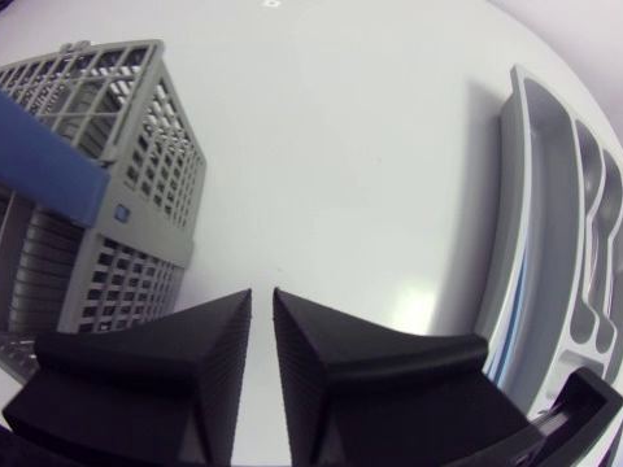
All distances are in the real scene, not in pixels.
The distance separating the spot at pixel [116, 182] and the spot at pixel [332, 254] is roughly six inches.
As the crow flies, the spot at pixel [186, 197] to the spot at pixel [40, 174] is five inches.
The image puts the spot at pixel [116, 182] at a depth of three inches.
Seen from the camera, the spot at pixel [336, 258] lies at a depth of eight inches.
From the look of it, the spot at pixel [332, 254] is eight inches from the camera.
The direct distance between the spot at pixel [388, 103] and the spot at pixel [336, 258] works out to six inches.
